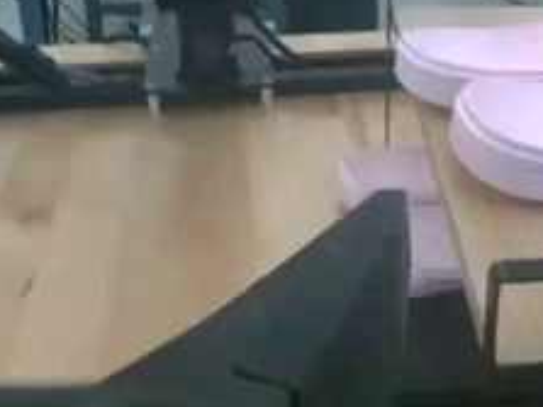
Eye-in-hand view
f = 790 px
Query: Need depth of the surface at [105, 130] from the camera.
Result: 78.8 cm
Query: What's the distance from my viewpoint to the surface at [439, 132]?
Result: 40.1 cm
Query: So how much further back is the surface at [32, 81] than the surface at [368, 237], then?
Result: 74.6 cm
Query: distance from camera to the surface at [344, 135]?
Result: 75.7 cm
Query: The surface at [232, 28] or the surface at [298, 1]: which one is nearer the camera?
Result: The surface at [232, 28]
